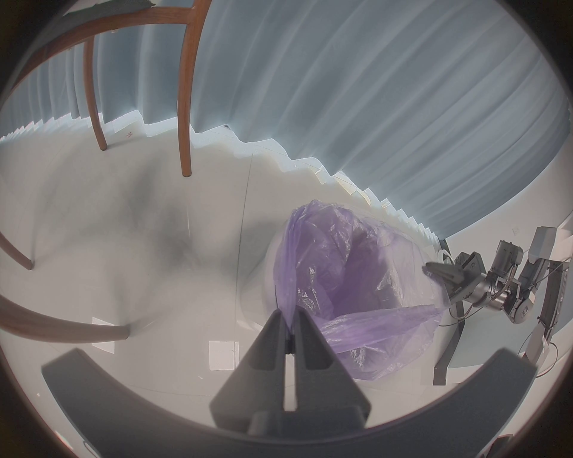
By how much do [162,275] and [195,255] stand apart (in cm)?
8.6

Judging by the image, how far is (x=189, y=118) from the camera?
0.833 feet

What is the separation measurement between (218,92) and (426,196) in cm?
127.0

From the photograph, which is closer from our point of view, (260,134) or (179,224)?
(179,224)

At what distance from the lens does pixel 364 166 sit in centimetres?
68.8

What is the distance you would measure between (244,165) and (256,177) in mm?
64

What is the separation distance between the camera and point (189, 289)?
0.283m

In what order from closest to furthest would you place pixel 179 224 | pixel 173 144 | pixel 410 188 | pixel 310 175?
pixel 179 224, pixel 173 144, pixel 310 175, pixel 410 188

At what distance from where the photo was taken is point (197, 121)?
0.404 meters

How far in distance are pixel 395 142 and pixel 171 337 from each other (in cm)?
98.1

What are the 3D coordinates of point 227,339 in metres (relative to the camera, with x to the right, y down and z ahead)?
(-0.127, 0.234, 0.273)

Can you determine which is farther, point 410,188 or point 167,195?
point 410,188

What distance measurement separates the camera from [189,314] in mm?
261

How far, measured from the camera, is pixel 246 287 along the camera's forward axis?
1.135 ft

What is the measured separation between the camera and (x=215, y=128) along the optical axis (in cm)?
52.1

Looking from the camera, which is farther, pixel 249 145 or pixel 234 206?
pixel 249 145

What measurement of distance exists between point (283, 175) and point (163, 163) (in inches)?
16.26

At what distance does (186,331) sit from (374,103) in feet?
2.848

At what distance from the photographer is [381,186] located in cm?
78.1

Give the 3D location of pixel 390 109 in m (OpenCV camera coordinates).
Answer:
(0.368, -0.425, 0.397)

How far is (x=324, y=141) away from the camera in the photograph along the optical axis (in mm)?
609

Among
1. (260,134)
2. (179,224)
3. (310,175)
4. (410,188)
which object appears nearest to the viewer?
(179,224)

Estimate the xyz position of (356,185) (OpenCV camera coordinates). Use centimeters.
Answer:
(36.9, -23.6, 77.1)
